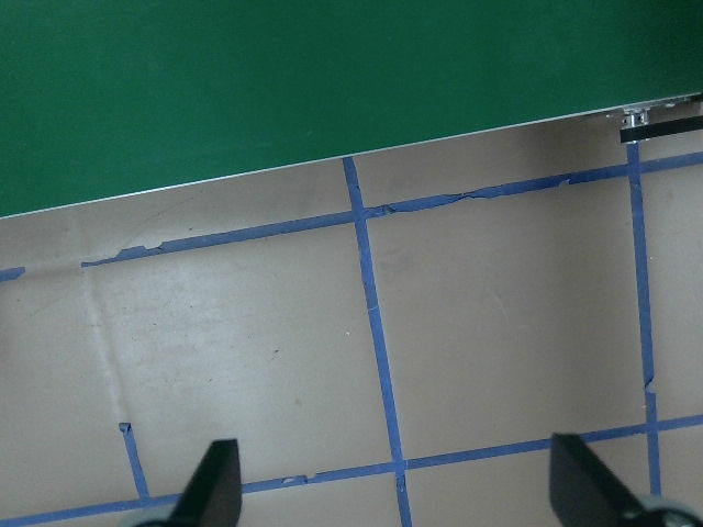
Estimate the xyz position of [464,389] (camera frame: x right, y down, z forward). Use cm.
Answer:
(10.0, 11.7, 47.2)

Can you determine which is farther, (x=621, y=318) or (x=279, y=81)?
(x=621, y=318)

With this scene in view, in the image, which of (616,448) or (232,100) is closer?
(232,100)

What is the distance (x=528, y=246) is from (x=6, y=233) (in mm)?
464

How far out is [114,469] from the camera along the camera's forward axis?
1.600ft

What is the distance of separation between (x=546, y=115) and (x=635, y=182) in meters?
0.14

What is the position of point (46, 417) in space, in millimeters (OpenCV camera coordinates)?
(-293, 147, 479)

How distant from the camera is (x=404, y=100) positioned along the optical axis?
0.36 m

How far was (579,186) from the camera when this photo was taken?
440 millimetres

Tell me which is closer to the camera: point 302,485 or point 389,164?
point 389,164

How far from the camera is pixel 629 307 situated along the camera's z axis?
0.46m

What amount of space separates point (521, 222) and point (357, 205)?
0.14 metres

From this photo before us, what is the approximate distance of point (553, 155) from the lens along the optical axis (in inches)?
17.15

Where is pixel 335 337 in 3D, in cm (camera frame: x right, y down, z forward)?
(-1.9, 6.8, 46.4)

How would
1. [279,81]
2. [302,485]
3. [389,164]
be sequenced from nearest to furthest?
[279,81], [389,164], [302,485]

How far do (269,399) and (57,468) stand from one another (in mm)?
220

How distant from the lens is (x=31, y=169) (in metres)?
0.36

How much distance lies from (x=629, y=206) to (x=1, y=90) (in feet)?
1.64

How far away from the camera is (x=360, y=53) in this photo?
1.152ft

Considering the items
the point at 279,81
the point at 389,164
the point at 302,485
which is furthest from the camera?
the point at 302,485

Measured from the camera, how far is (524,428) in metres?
0.48

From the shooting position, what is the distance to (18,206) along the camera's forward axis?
1.197 ft

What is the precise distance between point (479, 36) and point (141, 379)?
0.41 meters
